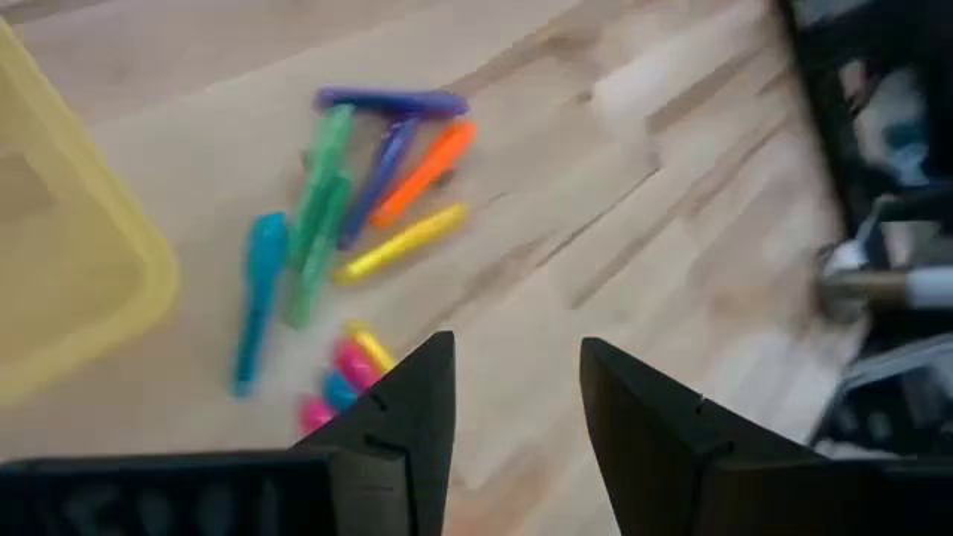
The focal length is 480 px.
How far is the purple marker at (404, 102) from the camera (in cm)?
28.4
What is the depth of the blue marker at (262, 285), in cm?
22.8
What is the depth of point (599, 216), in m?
0.360
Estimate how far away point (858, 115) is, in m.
0.554
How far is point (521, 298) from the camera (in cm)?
31.8
